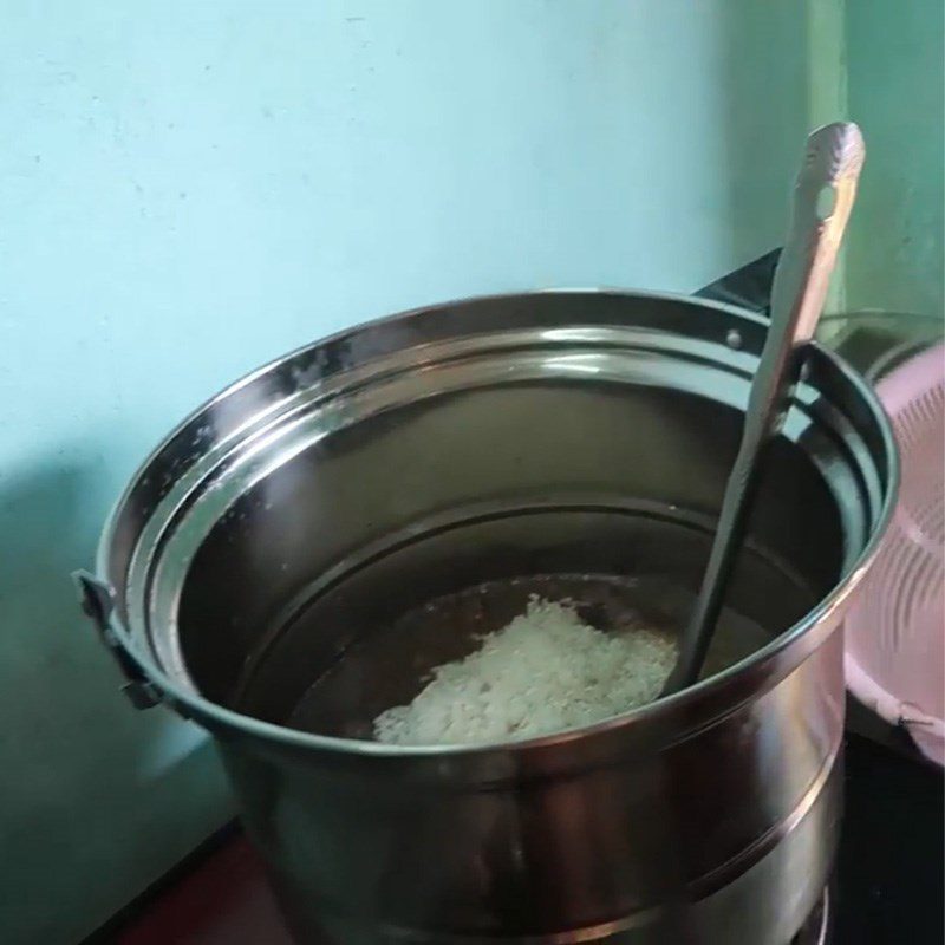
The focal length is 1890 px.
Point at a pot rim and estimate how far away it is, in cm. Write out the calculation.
Position in the image: (539, 742)
Endpoints: (113, 636), (893, 506)
Apparent size = sqrt((893 - 113)^2 + (636 - 506)^2) = 791 px
Physical size ≈ 28.1 cm
Depth = focal length * physical size / apparent size = 1890 * 28.1 / 791 = 67.1 cm
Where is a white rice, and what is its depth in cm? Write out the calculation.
Position in the image: (533, 683)
Endpoints: (375, 723), (675, 645)
Apparent size = sqrt((675 - 375)^2 + (723 - 645)^2) = 310 px
Physical size ≈ 15.3 cm
Depth = focal length * physical size / apparent size = 1890 * 15.3 / 310 = 93.3 cm
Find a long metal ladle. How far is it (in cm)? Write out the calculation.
Position in the image: (776, 358)
Endpoints: (677, 689), (847, 122)
Apparent size = sqrt((847 - 677)^2 + (689 - 122)^2) = 592 px
Physical size ≈ 23.6 cm
Depth = focal length * physical size / apparent size = 1890 * 23.6 / 592 = 75.3 cm
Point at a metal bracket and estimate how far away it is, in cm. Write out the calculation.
Position in the image: (100, 620)
Endpoints: (79, 571), (149, 708)
Apparent size = sqrt((149 - 79)^2 + (708 - 571)^2) = 154 px
Physical size ≈ 5.9 cm
Depth = focal length * physical size / apparent size = 1890 * 5.9 / 154 = 72.4 cm
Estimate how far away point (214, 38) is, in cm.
84.6
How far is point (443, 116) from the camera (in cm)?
96.8
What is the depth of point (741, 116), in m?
1.177
